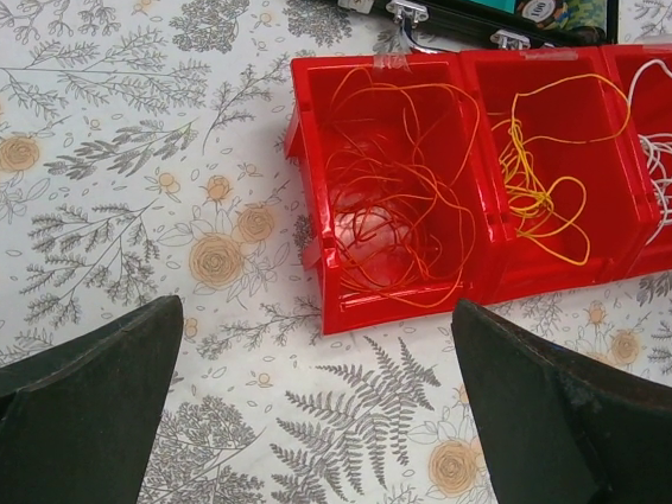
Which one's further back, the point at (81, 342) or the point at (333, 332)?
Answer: point at (333, 332)
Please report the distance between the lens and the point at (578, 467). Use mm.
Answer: 79
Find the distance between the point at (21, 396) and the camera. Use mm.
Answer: 70
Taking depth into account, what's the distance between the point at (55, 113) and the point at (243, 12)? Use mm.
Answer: 170
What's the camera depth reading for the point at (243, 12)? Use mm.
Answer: 385
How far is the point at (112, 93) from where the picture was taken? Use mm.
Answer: 348
